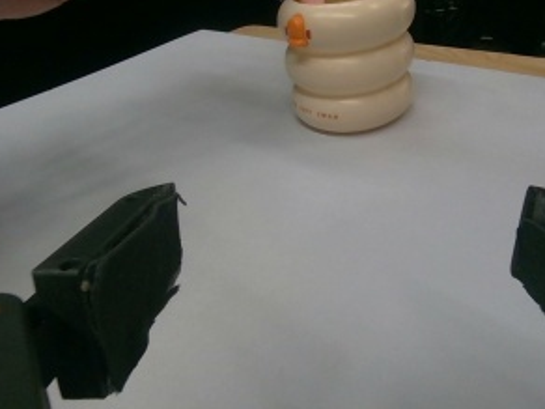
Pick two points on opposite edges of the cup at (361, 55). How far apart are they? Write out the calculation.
Actual size ≈ 9.4 cm
Opposite edges: (286, 55), (411, 55)
Size in pixels = 411 - 286 = 125 px
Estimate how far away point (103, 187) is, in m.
0.31
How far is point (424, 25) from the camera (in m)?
1.60
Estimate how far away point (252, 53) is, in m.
0.53
